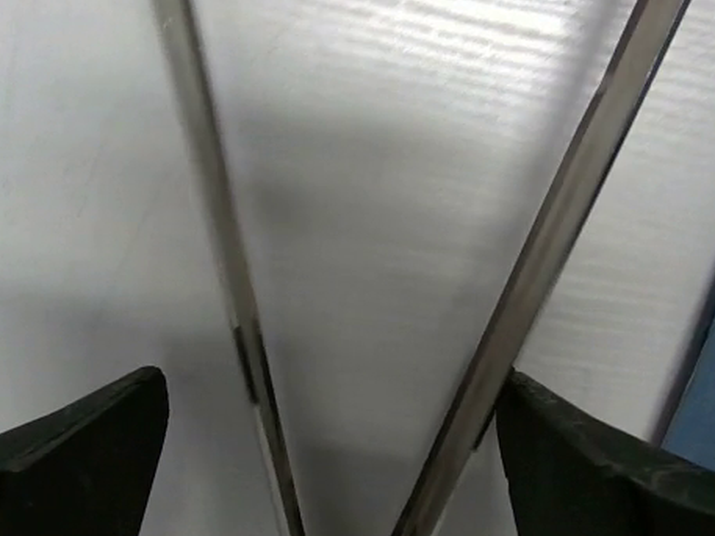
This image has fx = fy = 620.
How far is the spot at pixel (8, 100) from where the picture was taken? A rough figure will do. Looks like 13 cm.
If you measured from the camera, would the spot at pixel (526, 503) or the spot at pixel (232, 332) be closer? the spot at pixel (526, 503)
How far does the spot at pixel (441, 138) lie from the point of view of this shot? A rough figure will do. It's roughly 13 cm from the lens.
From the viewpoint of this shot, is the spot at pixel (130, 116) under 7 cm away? no
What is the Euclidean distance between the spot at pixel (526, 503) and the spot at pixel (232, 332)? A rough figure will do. Around 8 cm, point to point.
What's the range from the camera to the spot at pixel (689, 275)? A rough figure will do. I'd estimate 14 cm.
